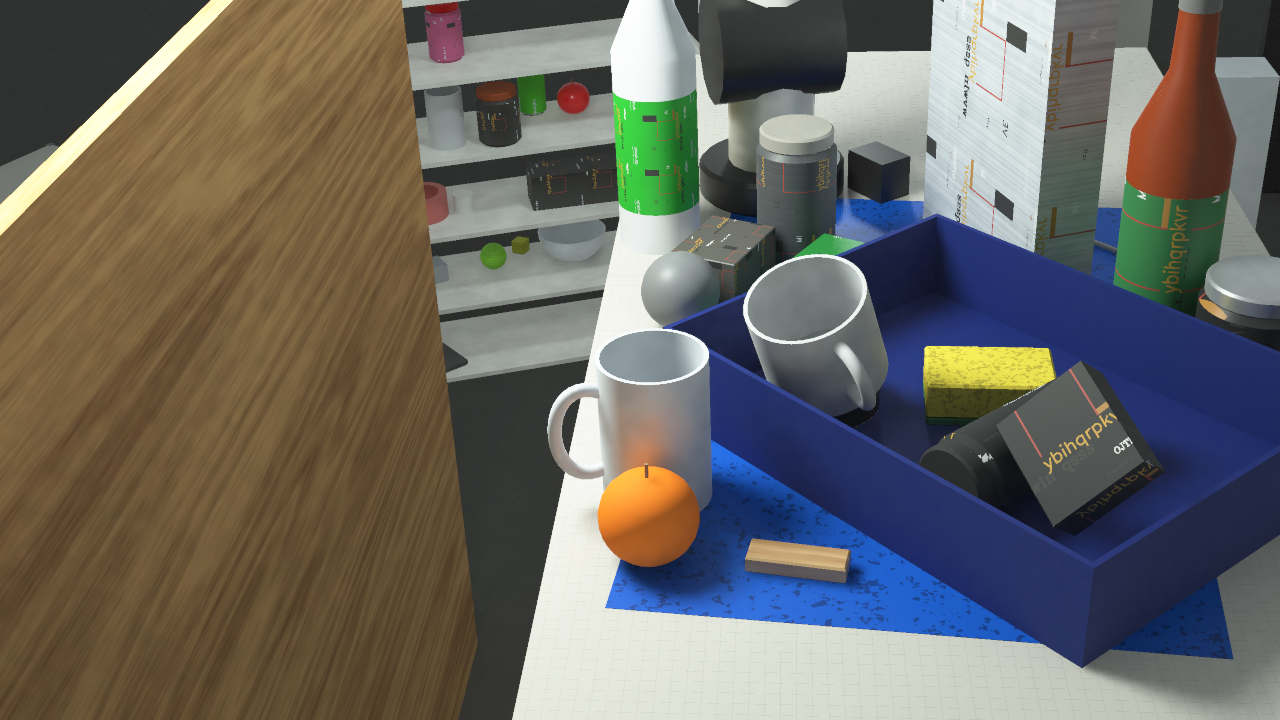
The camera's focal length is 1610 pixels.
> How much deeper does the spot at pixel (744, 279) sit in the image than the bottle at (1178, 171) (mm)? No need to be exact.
207
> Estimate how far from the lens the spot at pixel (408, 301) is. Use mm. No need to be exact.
2029
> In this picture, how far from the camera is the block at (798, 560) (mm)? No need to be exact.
1057
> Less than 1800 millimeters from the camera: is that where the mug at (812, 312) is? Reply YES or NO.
YES.
